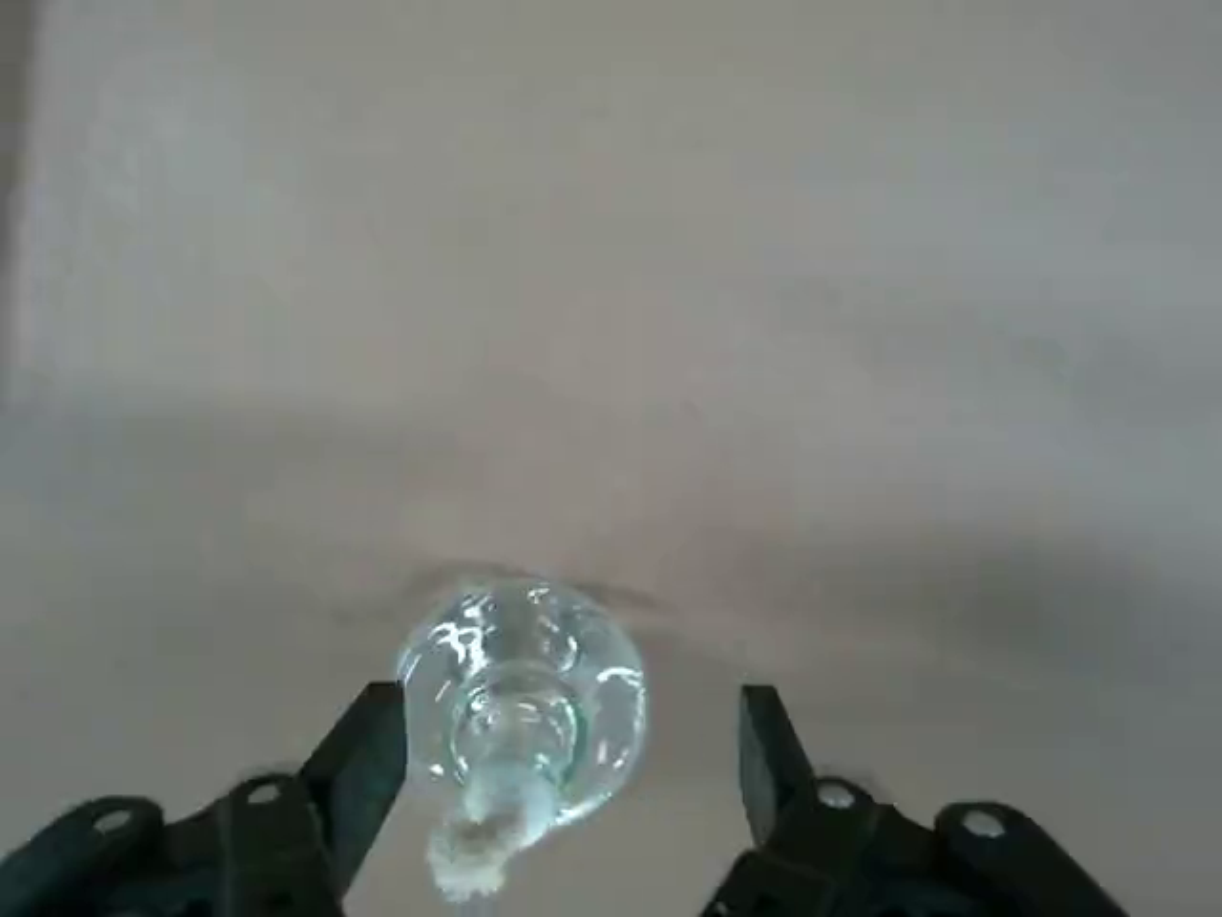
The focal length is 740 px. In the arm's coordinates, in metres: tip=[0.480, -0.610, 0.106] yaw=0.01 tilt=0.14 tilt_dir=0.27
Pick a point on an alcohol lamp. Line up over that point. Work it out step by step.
Alcohol lamp: pixel (520, 711)
Where the gripper would land: (557, 599)
Gap right in the picture: about -0.012 m
Gap up in the picture: about -0.021 m
Picture right, in the arm's axes = (cos(yaw), sin(yaw)) = (cos(0.01), sin(0.01)) = (1.000, 0.010)
Picture up, in the arm's axes = (-sin(yaw), cos(yaw)) = (-0.010, 1.000)
Move = gap right * picture right + gap up * picture up = -0.012 * (1.000, 0.010) + (-0.021) * (-0.010, 1.000) = (-0.012, -0.021) m
Goal = tip + move = (0.480, -0.610) + (-0.012, -0.021) = (0.468, -0.631) m
Length of the move = sqrt((-0.012)^2 + (-0.021)^2) = 0.024 m
Already lined up (within 0.02 m)? 0.024 >= 0.02, so no
